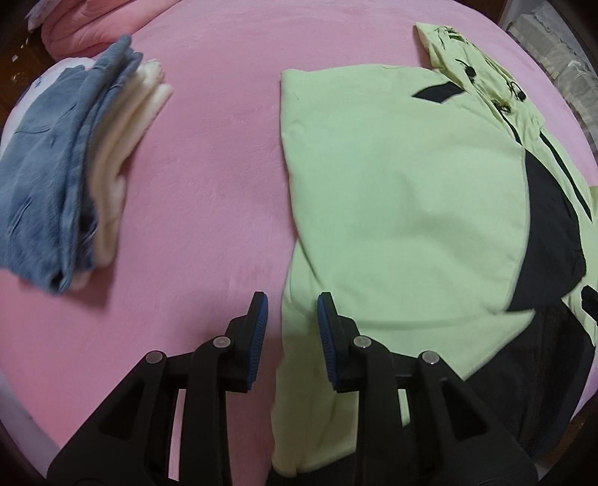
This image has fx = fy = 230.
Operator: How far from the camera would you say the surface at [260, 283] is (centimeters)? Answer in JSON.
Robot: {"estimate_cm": 15}
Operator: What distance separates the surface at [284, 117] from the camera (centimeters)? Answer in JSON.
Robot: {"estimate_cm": 18}
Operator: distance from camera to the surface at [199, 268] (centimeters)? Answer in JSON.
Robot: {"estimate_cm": 15}
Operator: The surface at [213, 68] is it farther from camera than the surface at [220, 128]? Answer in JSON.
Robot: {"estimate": true}
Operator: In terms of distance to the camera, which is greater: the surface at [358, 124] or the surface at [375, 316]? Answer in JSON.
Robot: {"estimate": "surface at [358, 124]"}
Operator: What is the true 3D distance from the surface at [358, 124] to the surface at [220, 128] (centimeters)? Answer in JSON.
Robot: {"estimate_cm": 12}
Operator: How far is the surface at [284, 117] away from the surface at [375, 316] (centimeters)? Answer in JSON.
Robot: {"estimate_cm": 17}
